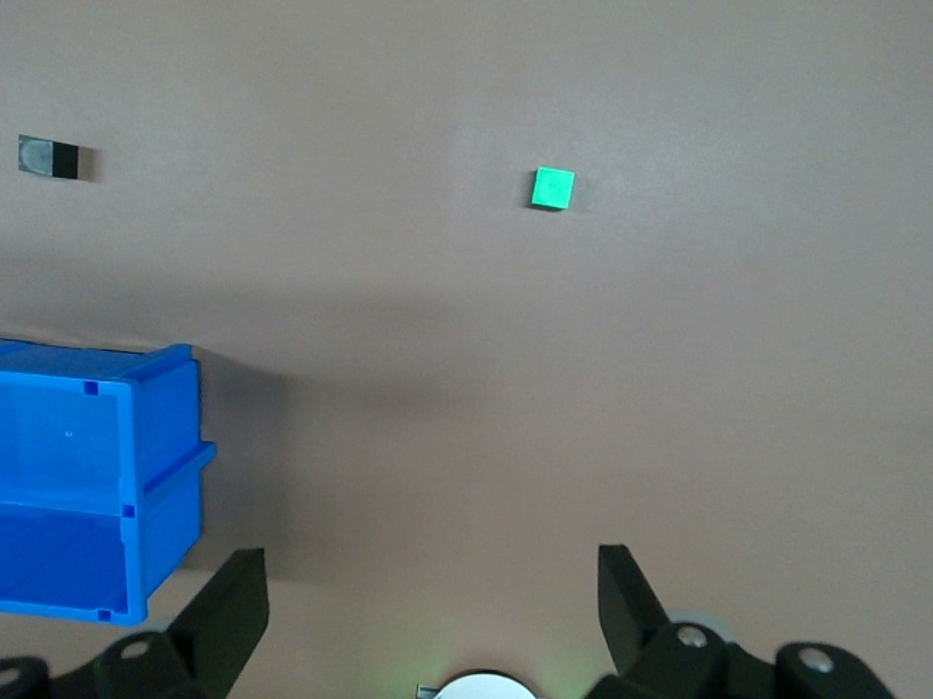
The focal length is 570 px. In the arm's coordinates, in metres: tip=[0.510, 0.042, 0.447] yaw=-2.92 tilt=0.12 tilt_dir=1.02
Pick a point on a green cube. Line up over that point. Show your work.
Green cube: pixel (551, 192)
Going straight down, the gripper lands at: (491, 321)
Error right in the picture ≈ 0.061 m
Error up in the picture ≈ 0.131 m
Picture right, in the arm's axes = (cos(yaw), sin(yaw)) = (cos(-2.92), sin(-2.92)) = (-0.976, -0.220)
Picture up, in the arm's axes = (-sin(yaw), cos(yaw)) = (0.220, -0.976)
Move = error right · picture right + error up · picture up = 0.061 · (-0.976, -0.220) + 0.131 · (0.220, -0.976) = (-0.031, -0.141) m
Goal = tip + move = (0.510, 0.042) + (-0.031, -0.141) = (0.479, -0.099) m
Length of the move = √((-0.031)² + (-0.141)²) = 0.144 m
Already lined up (within 0.02 m)? 0.144 ≥ 0.02, so no
